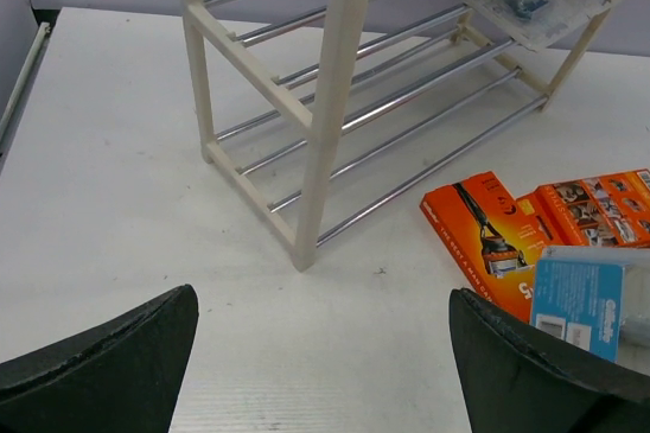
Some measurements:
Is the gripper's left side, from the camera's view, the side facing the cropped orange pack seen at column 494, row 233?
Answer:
No
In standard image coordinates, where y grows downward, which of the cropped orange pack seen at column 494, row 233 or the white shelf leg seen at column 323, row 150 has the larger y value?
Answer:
The cropped orange pack
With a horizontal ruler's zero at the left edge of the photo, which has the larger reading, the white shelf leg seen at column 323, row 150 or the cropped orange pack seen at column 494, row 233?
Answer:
The cropped orange pack
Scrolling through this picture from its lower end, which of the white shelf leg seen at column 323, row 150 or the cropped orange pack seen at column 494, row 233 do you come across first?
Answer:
The cropped orange pack
